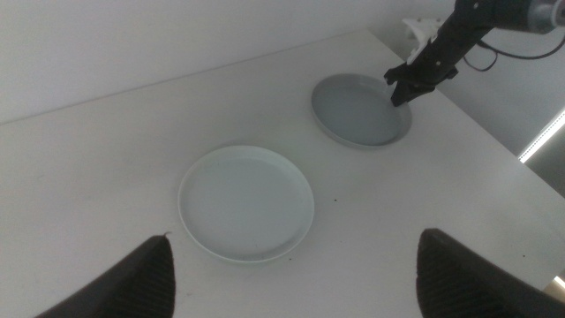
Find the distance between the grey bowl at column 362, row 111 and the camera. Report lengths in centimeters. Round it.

Around 75 centimetres.

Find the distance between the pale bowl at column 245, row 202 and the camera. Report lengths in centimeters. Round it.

Around 58 centimetres.

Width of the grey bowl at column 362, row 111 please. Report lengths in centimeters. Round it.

19 centimetres or so.

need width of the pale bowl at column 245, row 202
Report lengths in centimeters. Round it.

Around 19 centimetres across.

